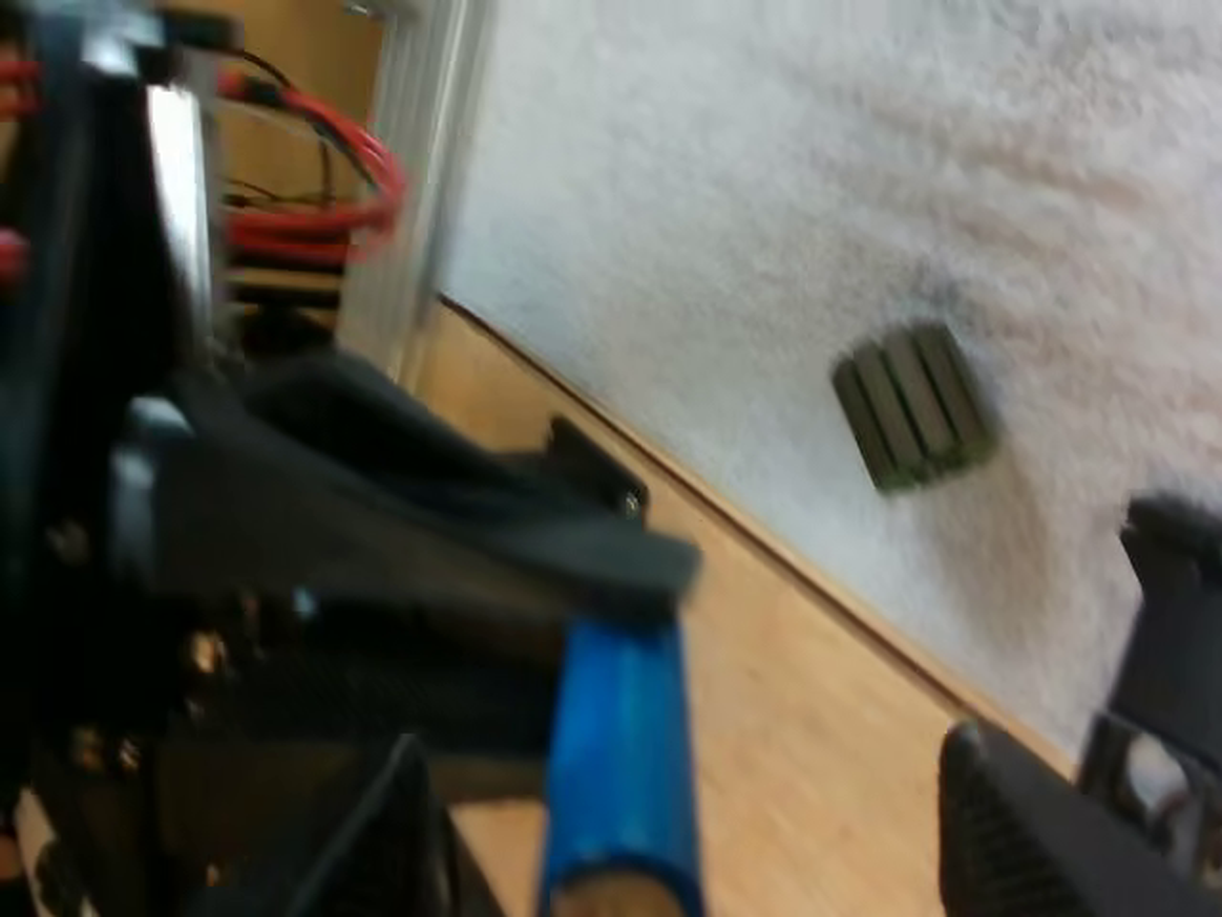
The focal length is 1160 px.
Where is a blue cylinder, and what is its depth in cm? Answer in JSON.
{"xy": [621, 763], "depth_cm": 13.3}
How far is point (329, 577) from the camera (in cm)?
15.6
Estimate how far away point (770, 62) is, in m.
0.43
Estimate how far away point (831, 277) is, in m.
0.41
